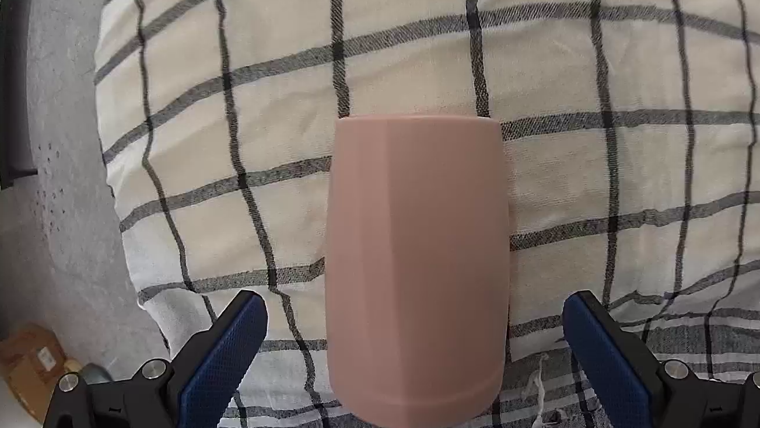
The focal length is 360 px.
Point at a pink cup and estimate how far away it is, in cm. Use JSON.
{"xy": [416, 270], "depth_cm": 10.2}
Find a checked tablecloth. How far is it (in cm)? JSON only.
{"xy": [565, 30], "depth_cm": 13.9}
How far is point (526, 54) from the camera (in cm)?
14.3
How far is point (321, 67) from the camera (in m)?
0.15
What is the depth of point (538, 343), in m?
0.18
